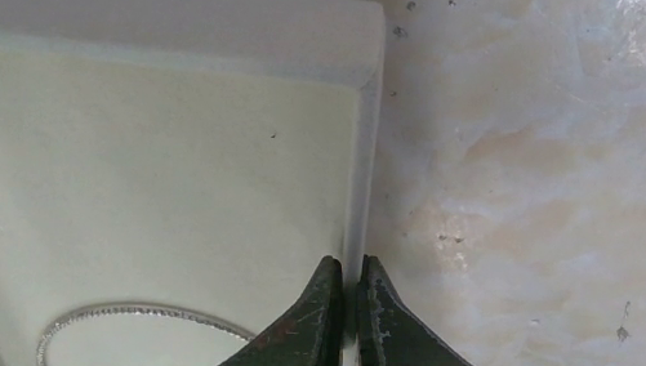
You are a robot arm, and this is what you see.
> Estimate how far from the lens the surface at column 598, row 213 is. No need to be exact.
17 cm.
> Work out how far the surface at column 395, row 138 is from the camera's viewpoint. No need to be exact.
17 cm.
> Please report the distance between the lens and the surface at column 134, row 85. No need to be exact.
14 cm.
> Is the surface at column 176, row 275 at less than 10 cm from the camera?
No.
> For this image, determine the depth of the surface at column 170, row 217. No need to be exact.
17 cm.
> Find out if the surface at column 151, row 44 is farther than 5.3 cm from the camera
Yes.
